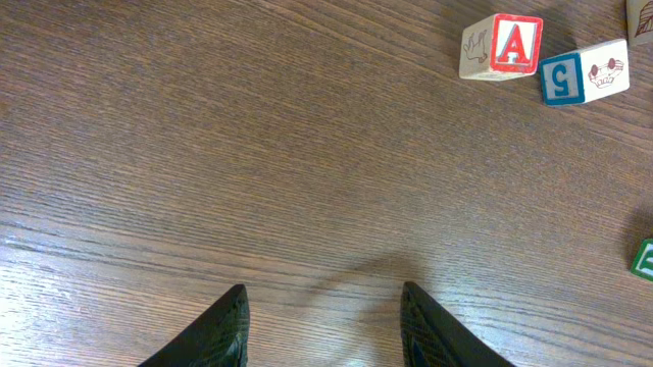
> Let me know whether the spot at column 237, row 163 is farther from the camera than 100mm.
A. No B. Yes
B
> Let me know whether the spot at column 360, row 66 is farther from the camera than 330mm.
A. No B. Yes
A
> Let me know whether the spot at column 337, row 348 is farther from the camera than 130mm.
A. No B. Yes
B
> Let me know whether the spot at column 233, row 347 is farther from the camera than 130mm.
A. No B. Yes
A
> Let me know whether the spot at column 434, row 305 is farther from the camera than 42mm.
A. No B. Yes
B
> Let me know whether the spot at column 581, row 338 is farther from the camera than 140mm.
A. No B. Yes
B
